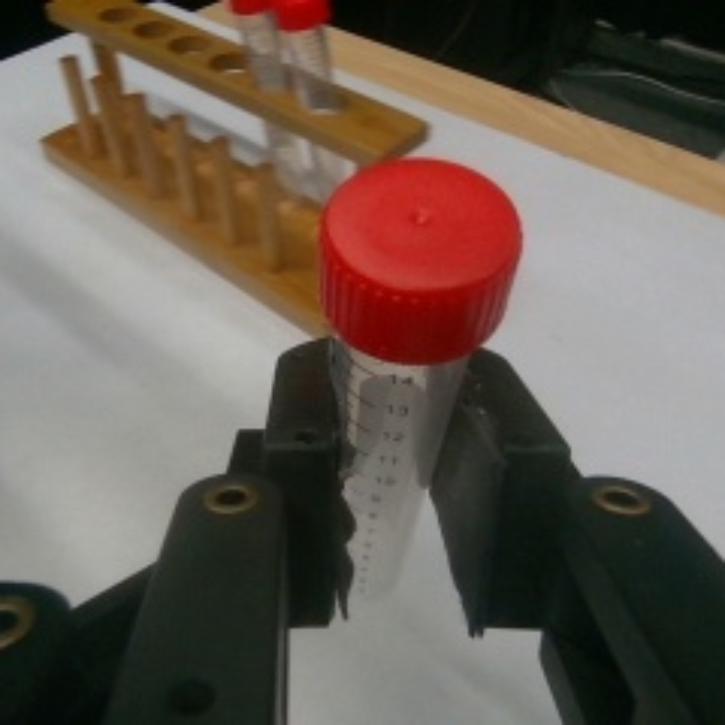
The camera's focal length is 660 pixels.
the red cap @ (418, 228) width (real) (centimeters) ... 1.8
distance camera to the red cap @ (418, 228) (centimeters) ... 6.2
